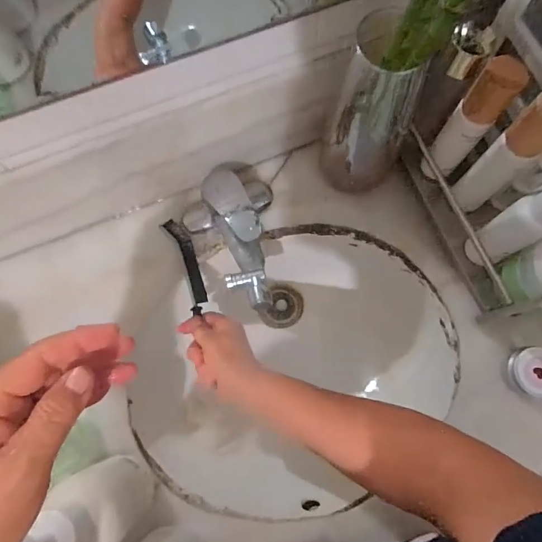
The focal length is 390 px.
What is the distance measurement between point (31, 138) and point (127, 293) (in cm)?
21.5

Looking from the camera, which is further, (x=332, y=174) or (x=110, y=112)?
(x=332, y=174)

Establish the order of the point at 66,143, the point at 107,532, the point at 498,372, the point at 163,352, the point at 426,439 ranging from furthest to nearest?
the point at 163,352
the point at 498,372
the point at 66,143
the point at 107,532
the point at 426,439

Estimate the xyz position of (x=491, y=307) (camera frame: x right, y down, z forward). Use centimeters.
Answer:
(25.4, 4.2, 45.4)

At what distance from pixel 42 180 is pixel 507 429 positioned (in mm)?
598

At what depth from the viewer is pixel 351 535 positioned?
41.8cm

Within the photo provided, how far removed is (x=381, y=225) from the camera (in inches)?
20.79

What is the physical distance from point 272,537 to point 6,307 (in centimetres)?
43.0

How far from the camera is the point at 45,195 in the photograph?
451mm

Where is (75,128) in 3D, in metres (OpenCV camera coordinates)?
(-0.190, -0.138, 0.383)

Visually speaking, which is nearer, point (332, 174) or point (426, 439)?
point (426, 439)

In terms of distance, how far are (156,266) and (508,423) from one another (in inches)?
18.89

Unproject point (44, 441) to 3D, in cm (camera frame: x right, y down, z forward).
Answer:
(-11.6, 8.7, 20.1)

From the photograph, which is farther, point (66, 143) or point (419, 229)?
point (419, 229)

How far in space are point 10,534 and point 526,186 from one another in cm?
52.3

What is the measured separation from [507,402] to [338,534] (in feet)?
0.808

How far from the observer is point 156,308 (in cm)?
54.4

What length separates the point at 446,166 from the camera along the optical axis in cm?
46.2

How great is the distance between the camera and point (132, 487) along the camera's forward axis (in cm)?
40.3

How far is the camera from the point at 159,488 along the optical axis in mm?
455

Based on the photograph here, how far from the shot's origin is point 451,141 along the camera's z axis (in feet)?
1.467

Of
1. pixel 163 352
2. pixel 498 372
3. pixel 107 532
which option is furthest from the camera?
pixel 163 352

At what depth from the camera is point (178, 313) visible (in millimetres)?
561
